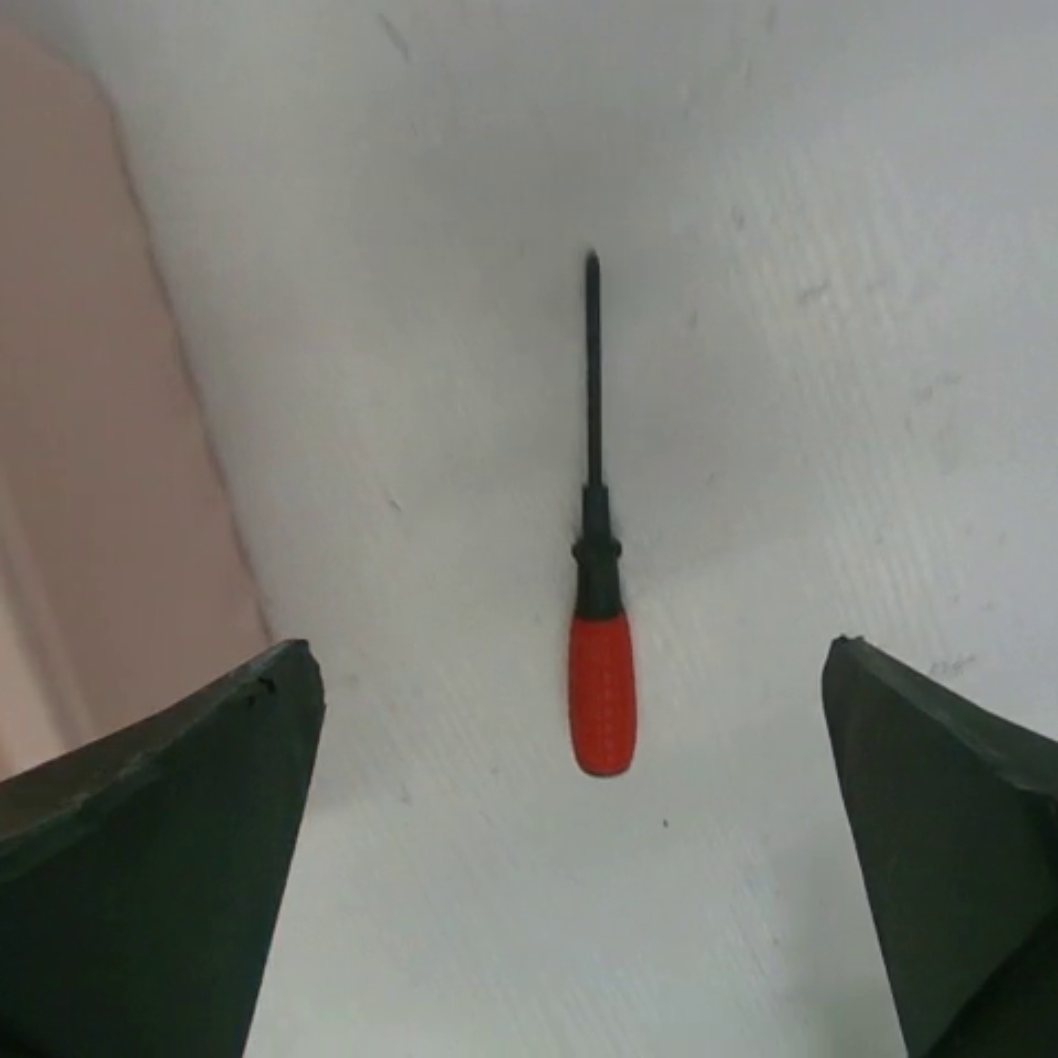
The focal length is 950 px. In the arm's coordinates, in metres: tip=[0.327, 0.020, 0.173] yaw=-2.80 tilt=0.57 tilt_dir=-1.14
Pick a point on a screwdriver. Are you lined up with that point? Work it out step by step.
Screwdriver: at (598, 629)
Going straight down, the gripper lands at: (609, 439)
Error right in the image ≈ -0.003 m
Error up in the image ≈ -0.059 m
Image right, in the arm's axes = (cos(yaw), sin(yaw)) = (cos(-2.80), sin(-2.80)) = (-0.942, -0.335)
Image up, in the arm's axes = (-sin(yaw), cos(yaw)) = (0.335, -0.942)
Move = error right · image right + error up · image up = -0.003 · (-0.942, -0.335) + (-0.059) · (0.335, -0.942) = (-0.017, 0.057) m
Goal = tip + move = (0.327, 0.020) + (-0.017, 0.057) = (0.310, 0.077) m
Length of the move = √((-0.017)² + 0.057²) = 0.059 m
Lined up (within 0.02 m)? 0.059 ≥ 0.02, so no
